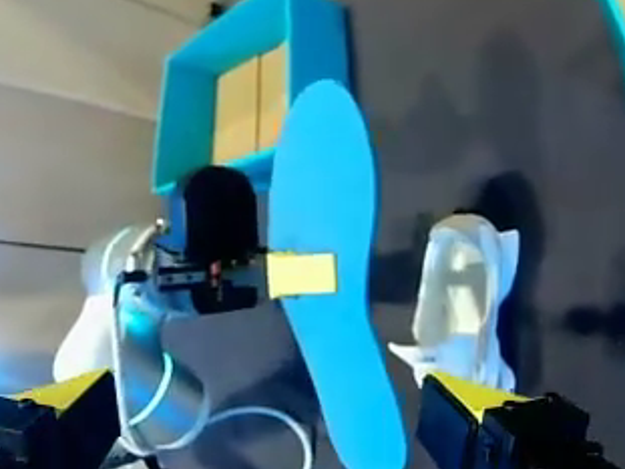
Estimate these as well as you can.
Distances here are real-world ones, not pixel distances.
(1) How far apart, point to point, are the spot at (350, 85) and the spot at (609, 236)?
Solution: about 445 mm
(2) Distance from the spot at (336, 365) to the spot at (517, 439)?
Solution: about 188 mm
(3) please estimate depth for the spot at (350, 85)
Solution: about 647 mm
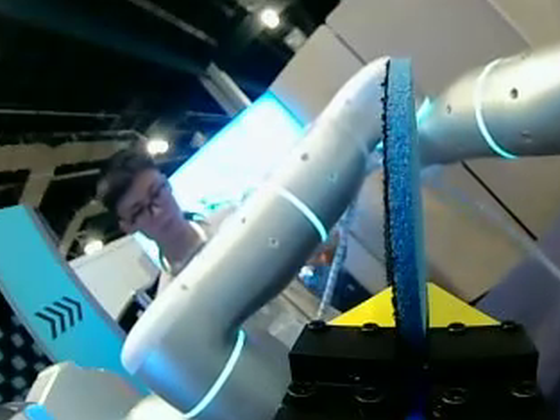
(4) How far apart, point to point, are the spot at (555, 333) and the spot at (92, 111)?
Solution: about 7150 mm
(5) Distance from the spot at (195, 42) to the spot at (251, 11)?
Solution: about 1211 mm
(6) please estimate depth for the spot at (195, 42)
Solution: about 6444 mm
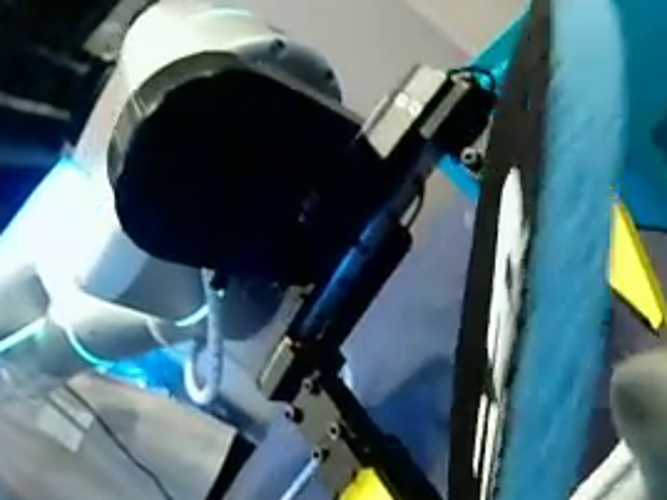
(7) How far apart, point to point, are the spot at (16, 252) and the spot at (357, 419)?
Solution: about 1864 mm
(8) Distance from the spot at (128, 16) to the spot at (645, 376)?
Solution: about 6611 mm
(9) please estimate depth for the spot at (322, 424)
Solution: about 190 mm
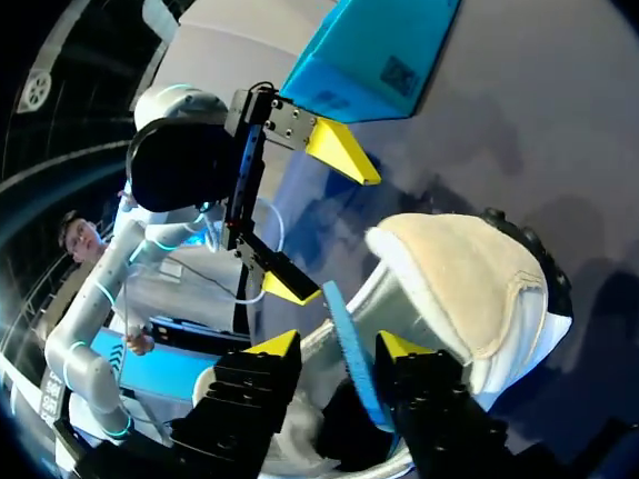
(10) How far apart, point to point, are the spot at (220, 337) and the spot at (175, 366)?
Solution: about 718 mm
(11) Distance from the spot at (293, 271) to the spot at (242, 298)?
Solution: about 853 mm
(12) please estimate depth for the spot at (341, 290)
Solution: about 293 mm
